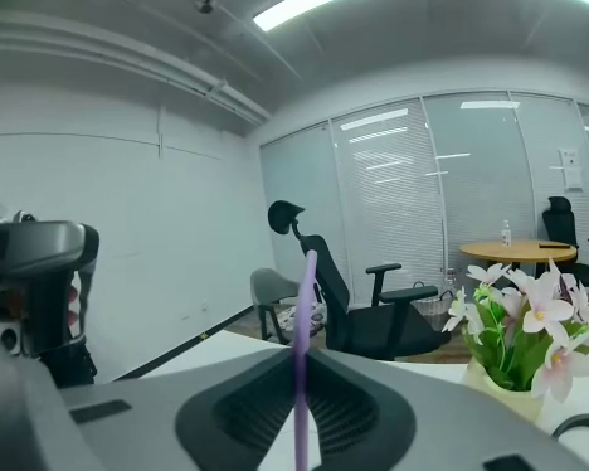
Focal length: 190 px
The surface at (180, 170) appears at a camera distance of 188.2 centimeters.
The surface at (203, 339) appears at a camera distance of 177.4 centimeters.
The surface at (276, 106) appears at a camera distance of 250.5 centimeters.
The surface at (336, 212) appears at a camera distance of 220.0 centimeters.
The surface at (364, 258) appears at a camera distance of 206.2 centimeters.
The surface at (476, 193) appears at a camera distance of 141.3 centimeters.
